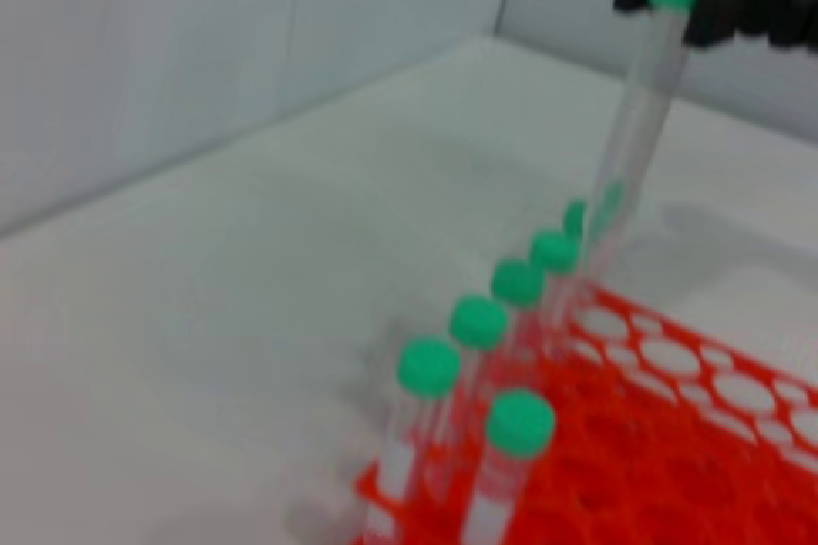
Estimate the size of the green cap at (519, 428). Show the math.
Real size ≈ 2.1 cm
Opposite edges: (511, 455), (531, 393)
Size in the image = sqrt((531 - 511)^2 + (455 - 393)^2) = 65 px
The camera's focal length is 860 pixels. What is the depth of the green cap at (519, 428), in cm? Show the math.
Distance = focal length * real size / size in the image = 860 * 2.1 / 65 = 27.8 cm
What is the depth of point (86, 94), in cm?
52.8
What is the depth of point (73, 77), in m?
0.515
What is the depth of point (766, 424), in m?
0.405
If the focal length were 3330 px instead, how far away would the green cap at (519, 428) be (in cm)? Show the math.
Distance = focal length * real size / size in the image = 3330 * 2.1 / 65 = 107.6 cm
